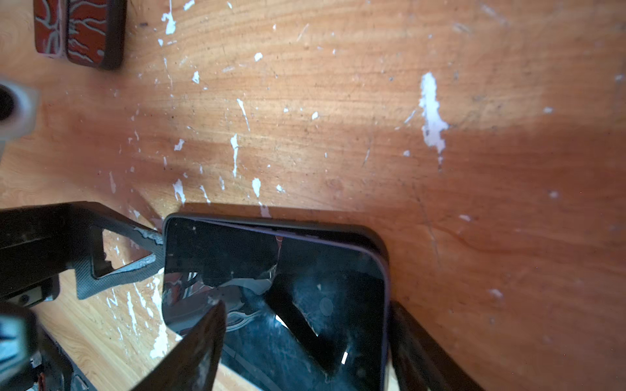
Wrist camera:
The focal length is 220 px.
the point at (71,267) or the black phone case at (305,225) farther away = the point at (71,267)
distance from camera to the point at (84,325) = 10 inches
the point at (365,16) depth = 4 inches
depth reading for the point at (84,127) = 9 inches
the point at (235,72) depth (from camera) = 5 inches
